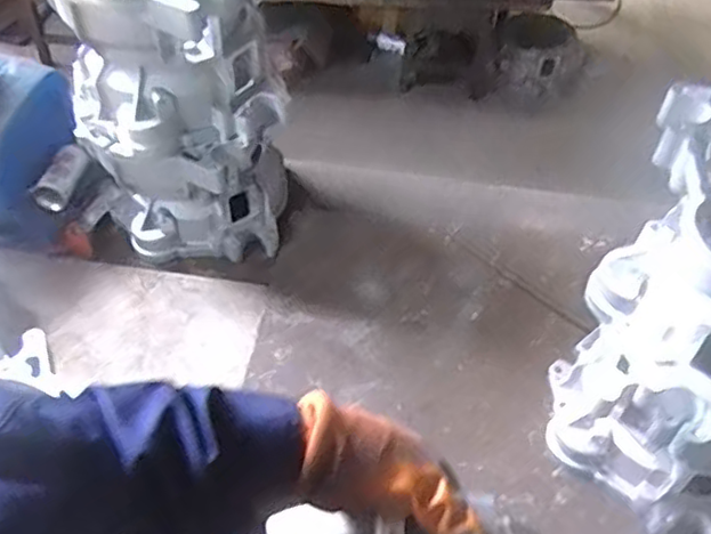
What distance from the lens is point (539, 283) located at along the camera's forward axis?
1316 millimetres

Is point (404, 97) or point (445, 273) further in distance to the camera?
point (404, 97)

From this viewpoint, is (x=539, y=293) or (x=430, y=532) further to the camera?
(x=539, y=293)

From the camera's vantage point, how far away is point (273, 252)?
1363mm

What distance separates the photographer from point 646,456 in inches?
38.76

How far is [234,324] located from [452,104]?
4.995 ft

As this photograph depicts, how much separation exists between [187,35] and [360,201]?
0.51 metres

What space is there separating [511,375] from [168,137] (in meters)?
0.67

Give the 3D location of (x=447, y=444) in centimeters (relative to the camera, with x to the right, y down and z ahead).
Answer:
(14.0, 27.2, 109.1)

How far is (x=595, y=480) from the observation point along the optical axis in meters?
1.05

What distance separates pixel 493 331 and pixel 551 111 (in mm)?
1516

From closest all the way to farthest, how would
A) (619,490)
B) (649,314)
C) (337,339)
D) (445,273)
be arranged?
1. (649,314)
2. (619,490)
3. (337,339)
4. (445,273)

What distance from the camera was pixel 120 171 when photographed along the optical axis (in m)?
1.19

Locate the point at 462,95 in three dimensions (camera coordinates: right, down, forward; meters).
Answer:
(0.355, -0.569, 2.488)

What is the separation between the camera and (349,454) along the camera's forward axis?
0.42 meters

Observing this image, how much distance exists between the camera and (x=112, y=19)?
3.335 ft

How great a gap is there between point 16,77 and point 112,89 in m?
0.28

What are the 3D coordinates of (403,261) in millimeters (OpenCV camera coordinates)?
(86, -7, 1324)

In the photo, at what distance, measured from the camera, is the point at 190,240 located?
1319mm

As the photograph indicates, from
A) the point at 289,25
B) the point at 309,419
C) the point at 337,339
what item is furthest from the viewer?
the point at 289,25

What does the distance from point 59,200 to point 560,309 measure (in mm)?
955

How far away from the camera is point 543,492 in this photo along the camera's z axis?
1.04m

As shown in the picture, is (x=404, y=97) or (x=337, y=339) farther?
(x=404, y=97)
